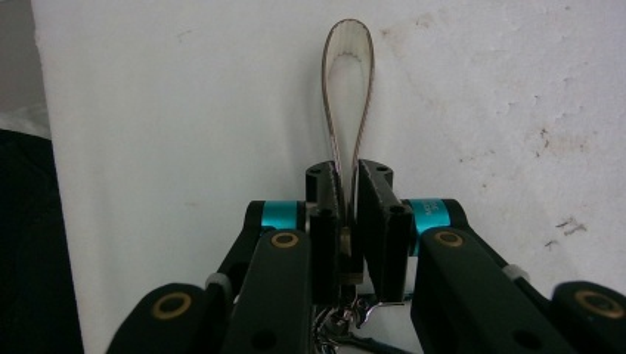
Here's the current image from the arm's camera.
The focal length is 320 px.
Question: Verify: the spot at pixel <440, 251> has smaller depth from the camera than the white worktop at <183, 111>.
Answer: yes

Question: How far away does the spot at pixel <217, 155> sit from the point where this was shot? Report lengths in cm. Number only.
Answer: 12.0

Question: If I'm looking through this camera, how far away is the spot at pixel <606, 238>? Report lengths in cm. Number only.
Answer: 10.6

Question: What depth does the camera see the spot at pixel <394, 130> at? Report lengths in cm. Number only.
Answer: 12.0

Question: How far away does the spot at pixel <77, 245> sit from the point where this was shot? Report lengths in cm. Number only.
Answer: 11.1

